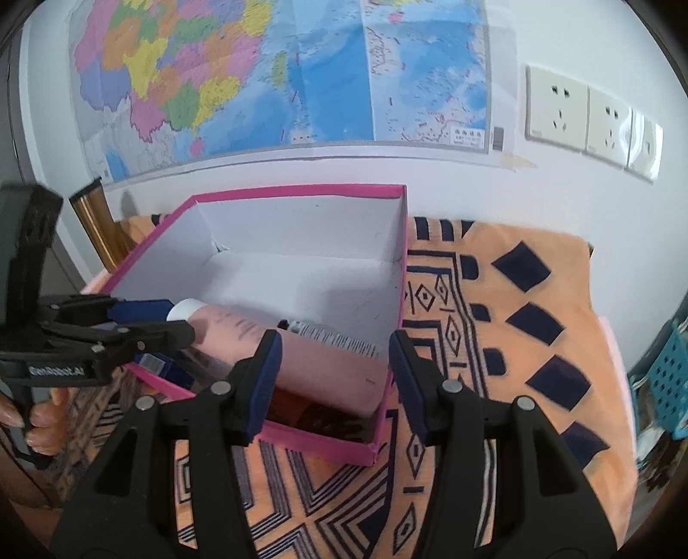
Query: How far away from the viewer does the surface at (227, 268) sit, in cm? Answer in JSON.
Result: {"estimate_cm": 35.3}
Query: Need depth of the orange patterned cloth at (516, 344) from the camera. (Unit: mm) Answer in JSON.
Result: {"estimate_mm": 216}
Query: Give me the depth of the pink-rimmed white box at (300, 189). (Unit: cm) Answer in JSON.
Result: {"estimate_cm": 28.2}
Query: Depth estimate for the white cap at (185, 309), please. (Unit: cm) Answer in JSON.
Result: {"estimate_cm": 17.7}
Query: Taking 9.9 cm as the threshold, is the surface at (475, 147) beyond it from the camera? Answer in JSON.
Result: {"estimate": true}
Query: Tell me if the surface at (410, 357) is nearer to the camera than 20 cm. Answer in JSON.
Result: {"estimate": true}
